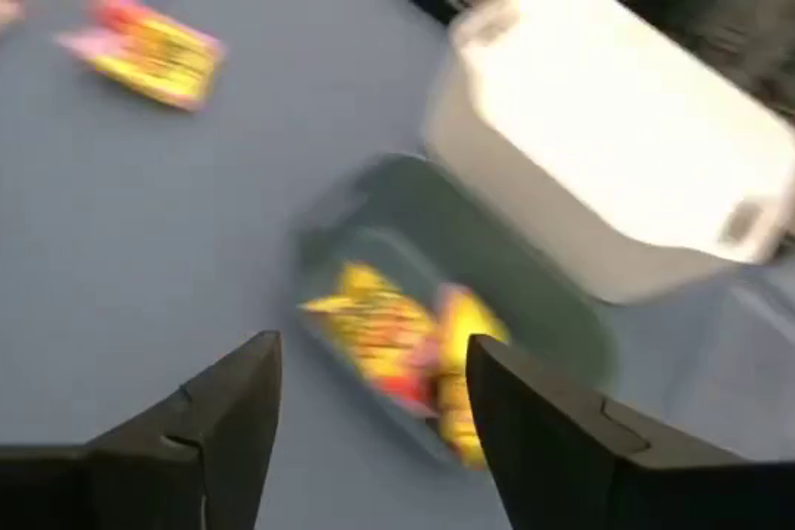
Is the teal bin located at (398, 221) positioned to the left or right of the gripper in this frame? Right
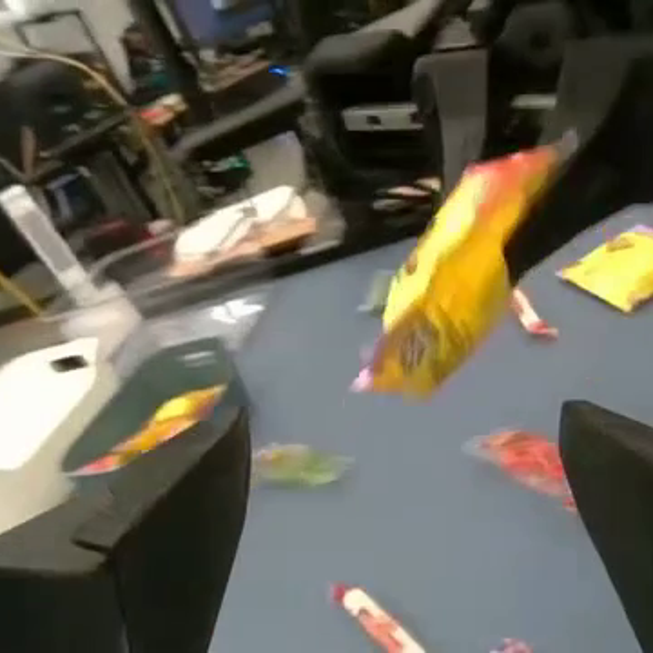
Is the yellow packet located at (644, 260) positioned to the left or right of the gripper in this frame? Right
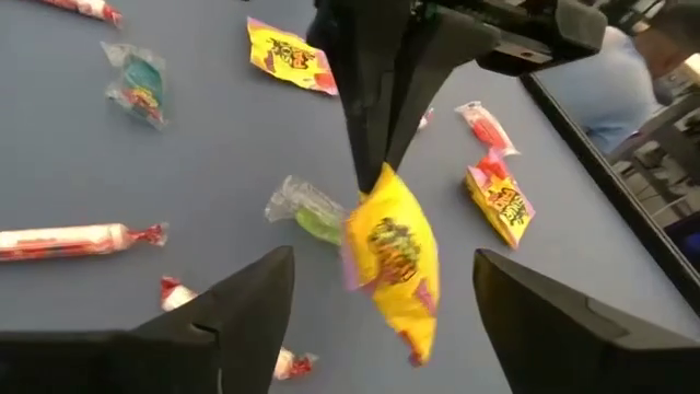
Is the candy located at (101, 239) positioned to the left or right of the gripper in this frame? Left
